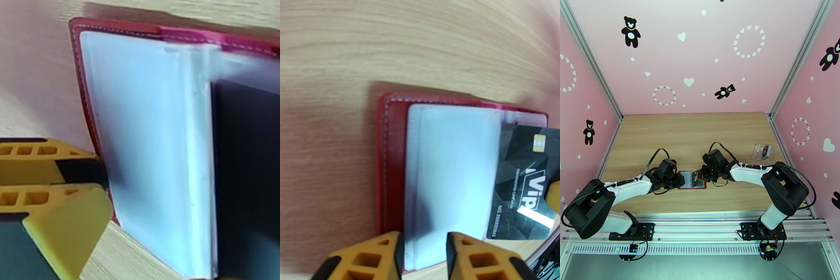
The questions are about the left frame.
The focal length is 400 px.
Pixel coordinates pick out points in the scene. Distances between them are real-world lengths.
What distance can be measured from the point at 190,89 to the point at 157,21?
0.098 ft

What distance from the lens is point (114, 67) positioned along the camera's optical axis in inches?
5.80

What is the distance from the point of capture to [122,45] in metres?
0.138

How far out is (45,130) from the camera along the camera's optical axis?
10.14 inches

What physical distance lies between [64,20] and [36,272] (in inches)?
4.60

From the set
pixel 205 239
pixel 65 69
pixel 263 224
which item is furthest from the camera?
pixel 65 69

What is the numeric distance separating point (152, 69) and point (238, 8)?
0.037m

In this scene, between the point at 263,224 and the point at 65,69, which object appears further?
the point at 65,69

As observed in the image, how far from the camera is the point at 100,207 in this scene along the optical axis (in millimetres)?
161

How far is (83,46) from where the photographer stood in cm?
16.2

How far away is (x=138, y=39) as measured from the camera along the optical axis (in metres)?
0.131

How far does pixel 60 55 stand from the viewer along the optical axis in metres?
0.204

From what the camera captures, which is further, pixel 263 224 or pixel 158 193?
pixel 158 193

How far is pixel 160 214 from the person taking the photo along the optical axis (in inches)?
6.17

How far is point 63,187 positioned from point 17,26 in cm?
14.0

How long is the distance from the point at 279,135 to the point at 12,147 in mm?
142

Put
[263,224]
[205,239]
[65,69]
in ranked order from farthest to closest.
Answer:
1. [65,69]
2. [205,239]
3. [263,224]

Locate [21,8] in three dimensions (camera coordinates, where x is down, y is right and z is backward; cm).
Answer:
(-8.0, -7.8, -23.4)

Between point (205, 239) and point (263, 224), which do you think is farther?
point (205, 239)

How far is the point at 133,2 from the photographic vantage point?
0.138 m

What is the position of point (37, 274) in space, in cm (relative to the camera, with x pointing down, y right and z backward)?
(5.2, -4.1, -14.4)

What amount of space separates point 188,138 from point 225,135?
0.016 m

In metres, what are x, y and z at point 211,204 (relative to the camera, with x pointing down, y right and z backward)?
(0.021, 0.023, -0.128)
